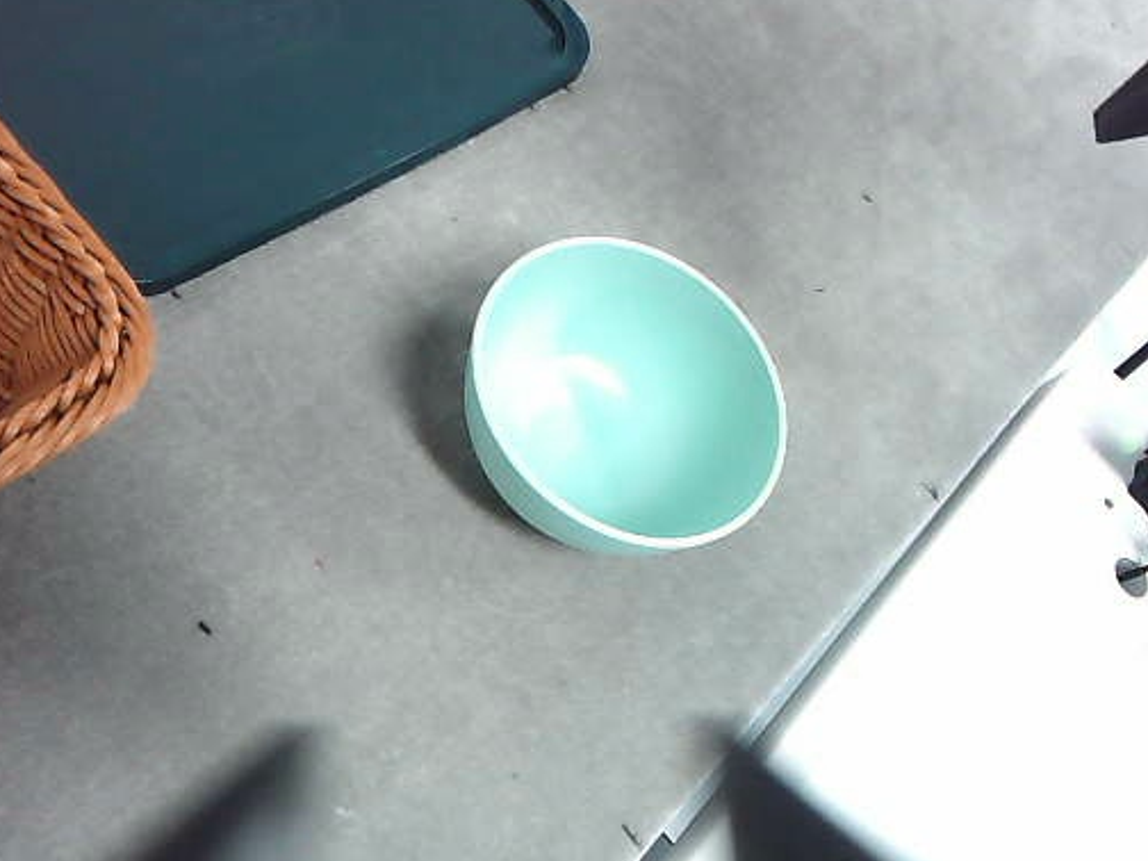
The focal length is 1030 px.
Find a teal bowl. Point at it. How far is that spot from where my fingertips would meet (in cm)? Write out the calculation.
Where the fingertips would meet: pixel (519, 746), depth ≈ 12.3 cm
Teal bowl: pixel (622, 395), depth ≈ 41.9 cm
Ahead = object depth − fingertip depth = 41.9 − 12.3 = 29.6 cm
Right of the fingertips ≈ 4.4 cm
Down from the fingertips ≈ -7.2 cm
Total distance = √(ahead² + right² + down²) = √(29.6² + 4.4² + (-7.2)²) = 30.8 cm
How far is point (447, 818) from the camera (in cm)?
33.4
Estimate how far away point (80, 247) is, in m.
0.292
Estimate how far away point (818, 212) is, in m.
0.510
